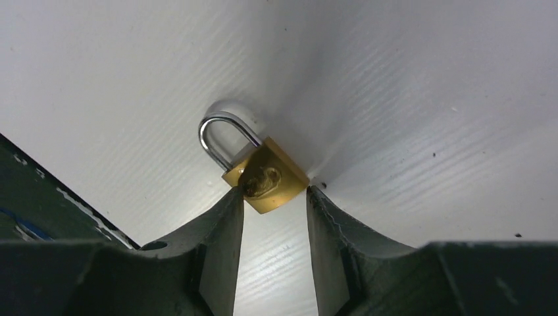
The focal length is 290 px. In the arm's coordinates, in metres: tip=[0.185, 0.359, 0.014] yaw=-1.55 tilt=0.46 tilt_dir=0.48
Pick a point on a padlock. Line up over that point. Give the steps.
Padlock: at (266, 174)
Going straight down, the gripper lands at: (274, 190)
Offset right in the picture ~ -0.005 m
Offset up in the picture ~ 0.010 m
Picture right, in the arm's axes = (cos(yaw), sin(yaw)) = (cos(-1.55), sin(-1.55)) = (0.021, -1.000)
Picture up, in the arm's axes = (-sin(yaw), cos(yaw)) = (1.000, 0.021)
Move = offset right * picture right + offset up * picture up = -0.005 * (0.021, -1.000) + 0.010 * (1.000, 0.021) = (0.010, 0.005) m
Target = tip + move = (0.185, 0.359) + (0.010, 0.005) = (0.195, 0.364) m
Distance to move = sqrt(0.010**2 + 0.005**2) = 0.011 m
Lined up already (within 0.02 m)? 0.011 < 0.02, so yes
